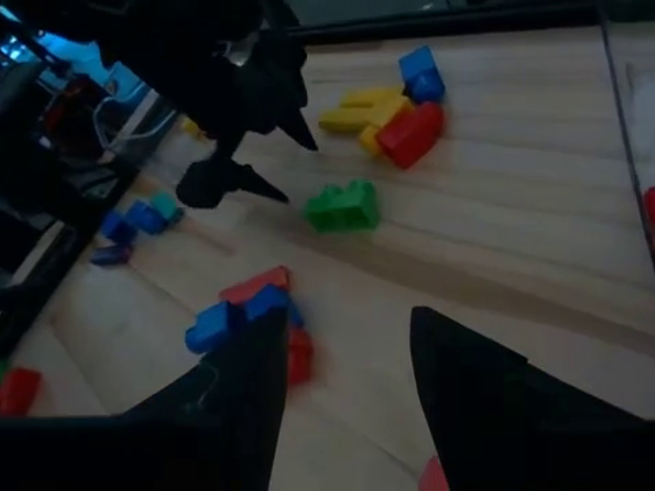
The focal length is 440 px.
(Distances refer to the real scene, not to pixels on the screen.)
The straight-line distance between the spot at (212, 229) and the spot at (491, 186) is 319 millimeters.
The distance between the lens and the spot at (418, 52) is 442 millimeters.
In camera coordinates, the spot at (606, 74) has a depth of 359 millimeters.
